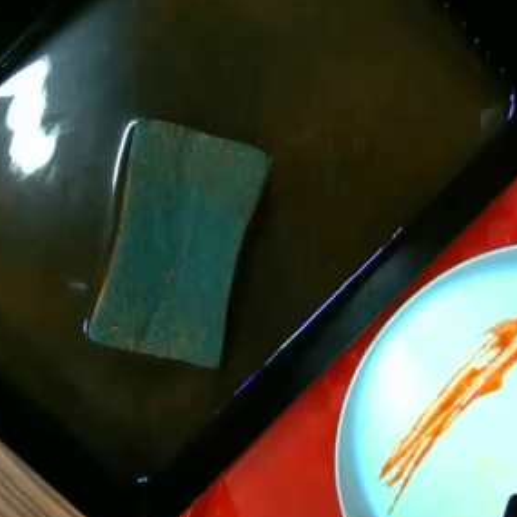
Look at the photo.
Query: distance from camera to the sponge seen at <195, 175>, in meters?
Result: about 0.227 meters
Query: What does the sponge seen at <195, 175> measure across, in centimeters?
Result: about 4.7 centimeters
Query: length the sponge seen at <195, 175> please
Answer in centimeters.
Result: about 8.7 centimeters
